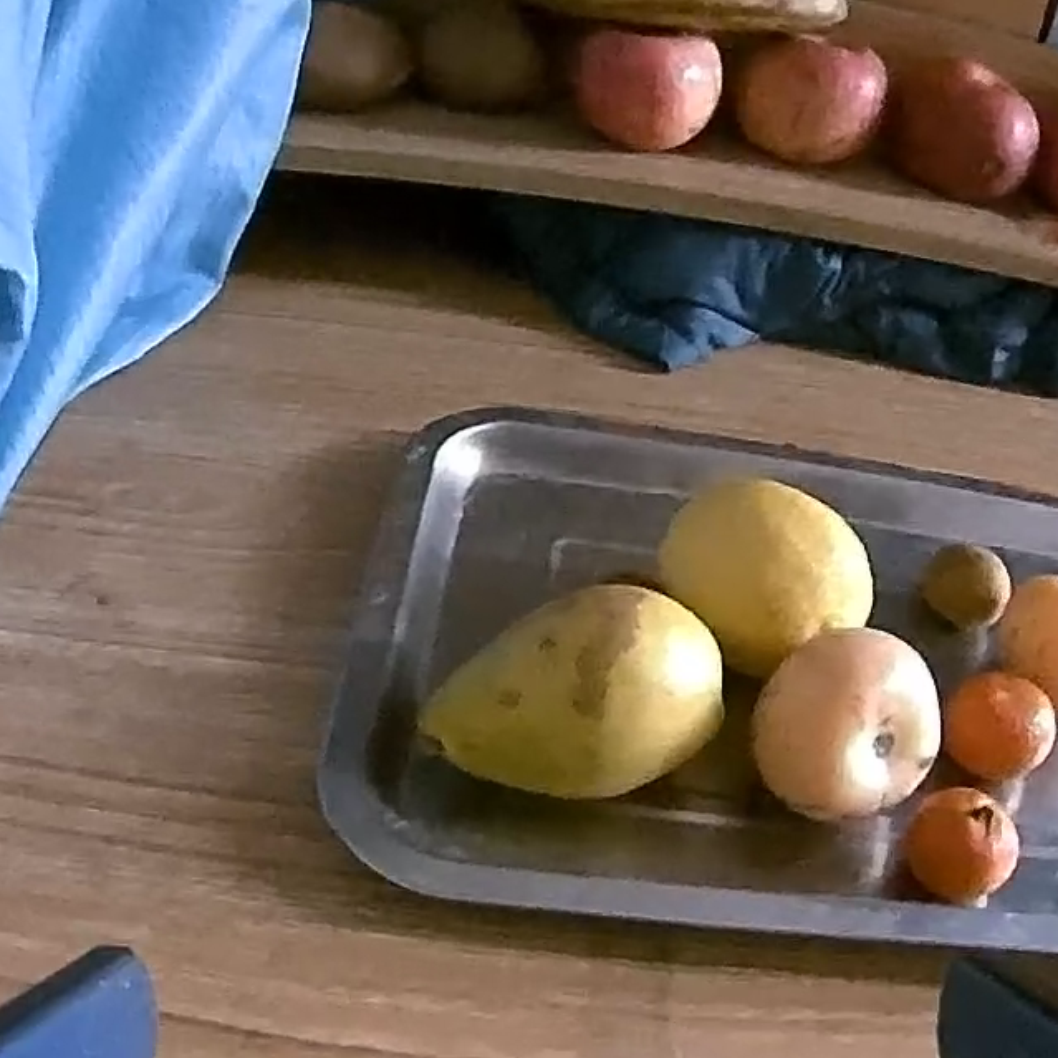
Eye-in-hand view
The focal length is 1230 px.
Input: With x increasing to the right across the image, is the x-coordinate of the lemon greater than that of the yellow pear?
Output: Yes
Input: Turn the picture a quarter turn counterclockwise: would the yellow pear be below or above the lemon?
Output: Below
